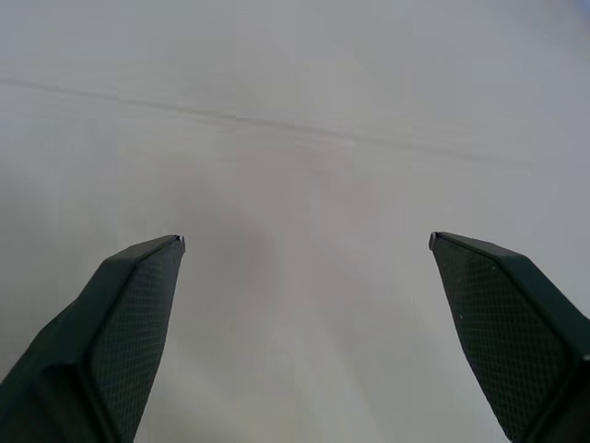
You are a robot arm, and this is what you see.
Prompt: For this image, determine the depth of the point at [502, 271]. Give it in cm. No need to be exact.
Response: Somewhere near 7 cm.

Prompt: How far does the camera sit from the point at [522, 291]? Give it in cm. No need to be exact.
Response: The point at [522, 291] sits about 6 cm away.

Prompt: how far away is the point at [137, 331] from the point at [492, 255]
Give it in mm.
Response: Approximately 73 mm.

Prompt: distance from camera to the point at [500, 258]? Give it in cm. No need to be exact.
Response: About 7 cm from the camera.

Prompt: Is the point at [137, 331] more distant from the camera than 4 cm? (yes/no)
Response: yes

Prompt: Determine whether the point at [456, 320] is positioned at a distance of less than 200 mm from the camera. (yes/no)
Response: yes

